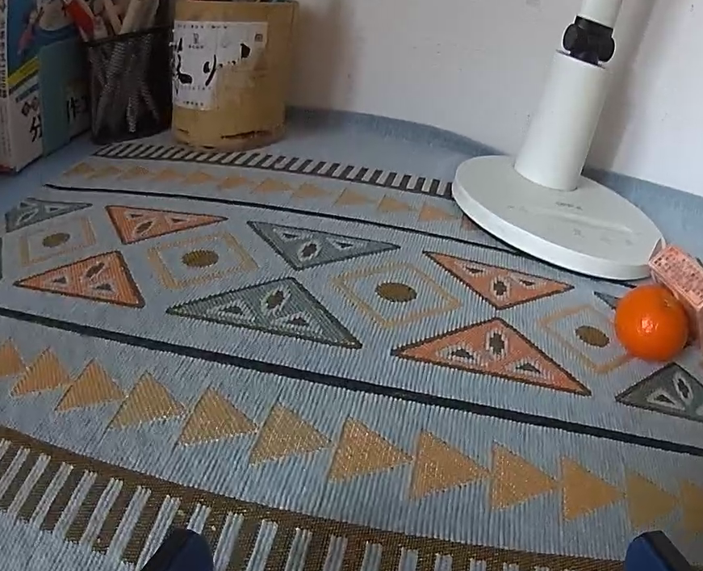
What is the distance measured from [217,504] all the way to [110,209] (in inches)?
8.60

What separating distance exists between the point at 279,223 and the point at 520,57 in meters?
0.248

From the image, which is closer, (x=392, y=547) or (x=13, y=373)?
(x=392, y=547)

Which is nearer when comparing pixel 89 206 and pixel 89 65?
pixel 89 206

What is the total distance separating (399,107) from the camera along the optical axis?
0.413 metres

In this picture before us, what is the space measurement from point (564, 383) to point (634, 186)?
28.8 centimetres

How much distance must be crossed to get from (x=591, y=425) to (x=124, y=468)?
17.3 centimetres

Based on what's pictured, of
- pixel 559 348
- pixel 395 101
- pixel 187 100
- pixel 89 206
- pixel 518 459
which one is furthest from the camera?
pixel 395 101

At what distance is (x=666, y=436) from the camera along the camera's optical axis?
17.2 centimetres

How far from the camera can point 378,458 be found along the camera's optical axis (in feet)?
0.506

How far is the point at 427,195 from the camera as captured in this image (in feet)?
1.083

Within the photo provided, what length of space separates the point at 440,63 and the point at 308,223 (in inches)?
8.15

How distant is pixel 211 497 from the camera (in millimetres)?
137

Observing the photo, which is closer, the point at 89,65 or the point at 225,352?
the point at 225,352

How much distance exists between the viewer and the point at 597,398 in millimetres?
187

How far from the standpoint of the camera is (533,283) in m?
0.254

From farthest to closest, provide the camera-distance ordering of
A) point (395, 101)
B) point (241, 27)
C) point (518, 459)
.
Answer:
point (395, 101)
point (241, 27)
point (518, 459)

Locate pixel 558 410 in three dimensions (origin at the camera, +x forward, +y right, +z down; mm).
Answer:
(179, 81, 48)

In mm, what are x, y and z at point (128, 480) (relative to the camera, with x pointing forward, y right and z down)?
(138, -73, 58)

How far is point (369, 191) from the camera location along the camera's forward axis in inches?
12.84

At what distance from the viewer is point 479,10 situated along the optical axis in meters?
0.352

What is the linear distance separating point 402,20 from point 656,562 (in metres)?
0.407

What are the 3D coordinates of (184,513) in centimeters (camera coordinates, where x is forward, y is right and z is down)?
(13.1, -5.2, 6.5)
